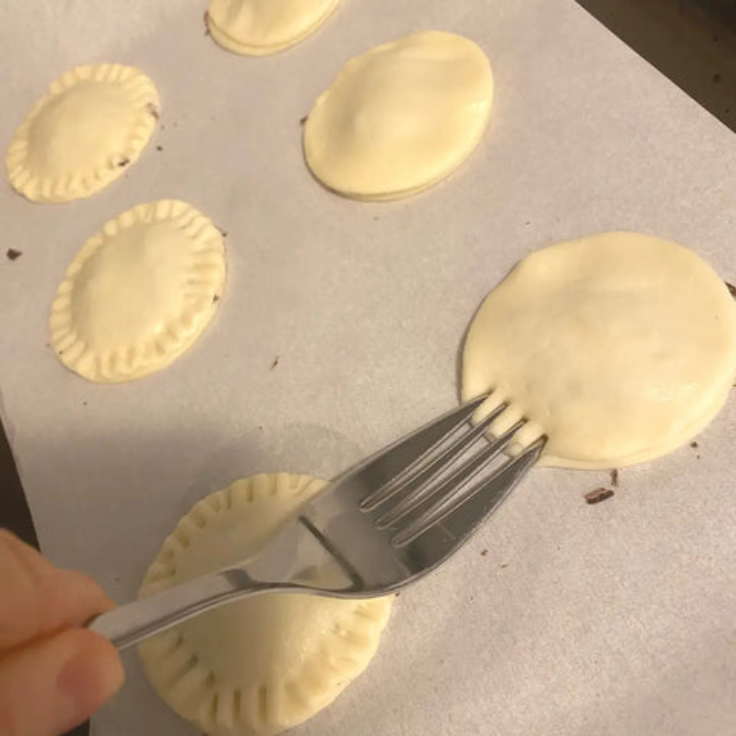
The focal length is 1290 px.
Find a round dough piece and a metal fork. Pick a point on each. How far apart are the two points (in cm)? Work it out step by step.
Round dough piece: at (400, 117), depth ≈ 38.8 cm
Metal fork: at (359, 528), depth ≈ 32.0 cm
Gap across the image ≈ 11.6 cm
Depth gap = 38.8 - 32.0 = 6.8 cm
Straight-line distance = √(gap across the image² + depth gap²) = √(11.6² + 6.8²) = 13.4 cm
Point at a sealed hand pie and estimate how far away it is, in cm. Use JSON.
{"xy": [138, 292], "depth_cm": 39.5}
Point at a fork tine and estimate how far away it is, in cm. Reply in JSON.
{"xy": [465, 494], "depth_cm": 32.4}
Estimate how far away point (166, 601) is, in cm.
27.6
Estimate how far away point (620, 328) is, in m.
0.334
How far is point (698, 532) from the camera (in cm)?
31.8
